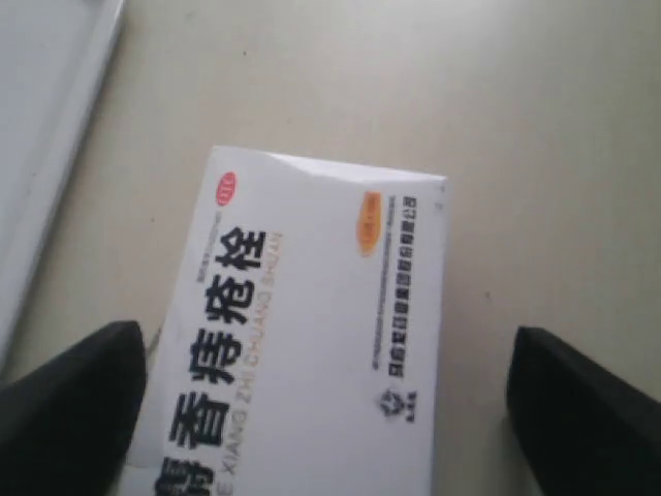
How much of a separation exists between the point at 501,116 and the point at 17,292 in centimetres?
15.1

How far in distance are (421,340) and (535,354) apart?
0.089 feet

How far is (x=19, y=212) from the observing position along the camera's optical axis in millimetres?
149

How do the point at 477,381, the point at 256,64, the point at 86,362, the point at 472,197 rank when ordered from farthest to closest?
the point at 256,64
the point at 472,197
the point at 477,381
the point at 86,362

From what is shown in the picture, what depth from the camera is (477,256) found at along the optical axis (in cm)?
14.4

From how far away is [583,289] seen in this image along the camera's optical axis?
0.461ft

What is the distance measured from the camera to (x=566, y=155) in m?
0.158

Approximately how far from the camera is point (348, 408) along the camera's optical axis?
0.306 feet

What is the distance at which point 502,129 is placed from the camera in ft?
0.532

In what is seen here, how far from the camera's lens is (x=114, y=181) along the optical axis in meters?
0.154

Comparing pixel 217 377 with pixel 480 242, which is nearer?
pixel 217 377

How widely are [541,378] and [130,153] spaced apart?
0.129 metres

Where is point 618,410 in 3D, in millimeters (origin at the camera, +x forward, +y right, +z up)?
(82, 46, -30)

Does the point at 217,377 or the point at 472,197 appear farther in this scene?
the point at 472,197

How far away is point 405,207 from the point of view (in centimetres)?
10.8

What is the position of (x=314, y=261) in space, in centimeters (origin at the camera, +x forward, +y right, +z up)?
(10.4, -0.3, -0.8)

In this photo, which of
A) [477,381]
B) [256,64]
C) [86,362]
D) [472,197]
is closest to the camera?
[86,362]

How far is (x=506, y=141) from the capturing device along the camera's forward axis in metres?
0.161

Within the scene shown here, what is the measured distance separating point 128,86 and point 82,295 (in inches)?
2.79

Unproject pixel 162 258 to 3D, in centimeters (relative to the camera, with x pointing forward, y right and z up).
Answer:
(14.4, -4.7, -0.9)

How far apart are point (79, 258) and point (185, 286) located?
5.8 cm

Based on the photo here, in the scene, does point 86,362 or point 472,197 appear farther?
point 472,197
